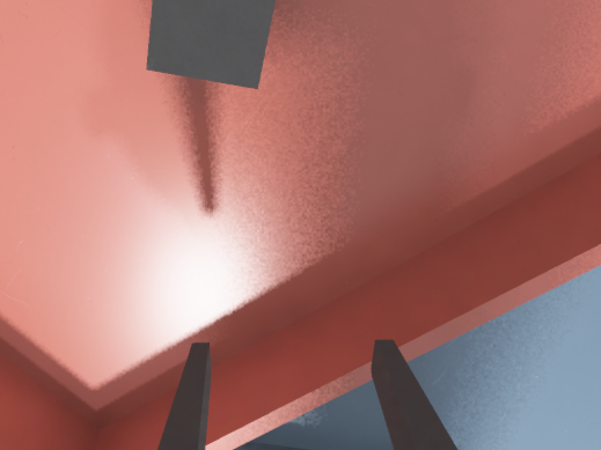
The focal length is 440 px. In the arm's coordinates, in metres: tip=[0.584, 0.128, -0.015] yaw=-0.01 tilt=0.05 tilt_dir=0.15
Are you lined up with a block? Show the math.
Block: pixel (210, 16)
Where the gripper would land: (276, 272)
Offset right in the image ≈ -0.017 m
Offset up in the image ≈ 0.080 m
Image right, in the arm's axes = (cos(yaw), sin(yaw)) = (cos(-0.01), sin(-0.01)) = (1.000, -0.010)
Image up, in the arm's axes = (-sin(yaw), cos(yaw)) = (0.010, 1.000)
Move = offset right × image right + offset up × image up = -0.017 × (1.000, -0.010) + 0.080 × (0.010, 1.000) = (-0.016, 0.080) m
Goal = tip + move = (0.584, 0.128) + (-0.016, 0.080) = (0.568, 0.208) m
Distance to move = √((-0.016)² + 0.080²) = 0.082 m
Lined up (within 0.02 m)? 0.082 ≥ 0.02, so no
